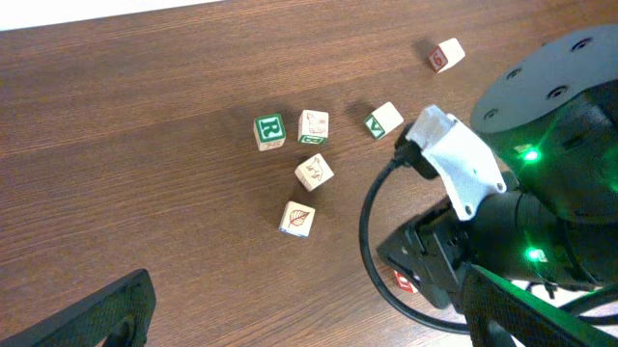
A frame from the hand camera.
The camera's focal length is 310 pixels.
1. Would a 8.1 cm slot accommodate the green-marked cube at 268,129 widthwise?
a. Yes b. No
a
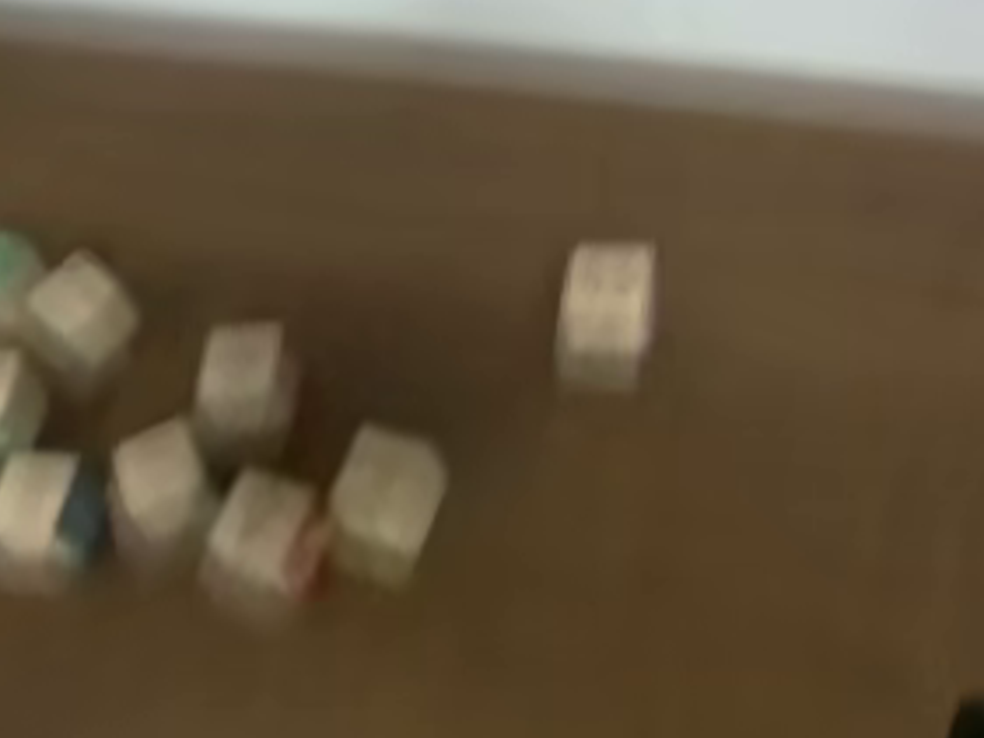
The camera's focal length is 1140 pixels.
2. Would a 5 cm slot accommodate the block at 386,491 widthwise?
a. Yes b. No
a
